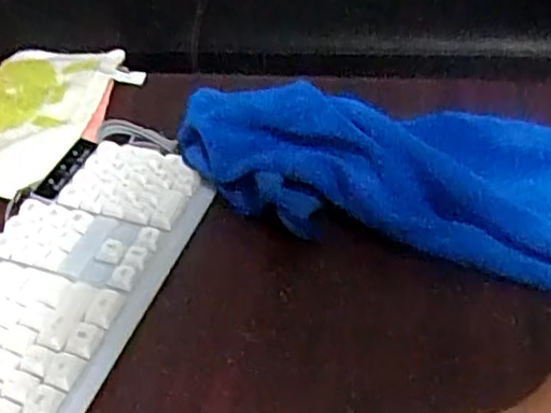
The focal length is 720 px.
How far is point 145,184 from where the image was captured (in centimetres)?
53.3

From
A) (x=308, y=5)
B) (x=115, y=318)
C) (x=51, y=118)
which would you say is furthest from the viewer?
(x=51, y=118)

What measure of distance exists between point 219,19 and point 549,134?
0.996ft

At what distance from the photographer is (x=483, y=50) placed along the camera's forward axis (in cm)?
139.9

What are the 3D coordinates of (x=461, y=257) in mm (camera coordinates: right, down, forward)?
(119, 33, 465)

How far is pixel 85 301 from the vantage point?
44.7 centimetres

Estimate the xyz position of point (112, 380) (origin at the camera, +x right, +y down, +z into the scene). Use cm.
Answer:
(-9.8, 10.5, 42.8)

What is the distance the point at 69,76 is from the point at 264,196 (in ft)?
0.98

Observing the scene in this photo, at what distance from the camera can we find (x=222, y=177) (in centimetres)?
52.4

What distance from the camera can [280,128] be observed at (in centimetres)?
51.0

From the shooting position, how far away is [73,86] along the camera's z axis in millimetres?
686

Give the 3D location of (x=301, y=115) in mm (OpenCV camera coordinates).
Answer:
(19, -64, 506)

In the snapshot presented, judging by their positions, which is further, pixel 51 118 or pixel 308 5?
pixel 51 118

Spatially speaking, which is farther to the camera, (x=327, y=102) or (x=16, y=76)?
(x=16, y=76)

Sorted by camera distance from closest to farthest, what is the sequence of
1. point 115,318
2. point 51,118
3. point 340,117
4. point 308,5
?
point 115,318 < point 340,117 < point 308,5 < point 51,118

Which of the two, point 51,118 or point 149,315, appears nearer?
point 149,315

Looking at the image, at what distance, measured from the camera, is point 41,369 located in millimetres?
415

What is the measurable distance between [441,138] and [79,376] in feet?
0.92

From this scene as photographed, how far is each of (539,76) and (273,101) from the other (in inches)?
45.79

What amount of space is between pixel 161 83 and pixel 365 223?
11.91 inches

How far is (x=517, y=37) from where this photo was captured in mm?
1421

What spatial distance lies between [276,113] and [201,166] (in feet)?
0.22

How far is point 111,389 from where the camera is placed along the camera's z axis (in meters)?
0.42
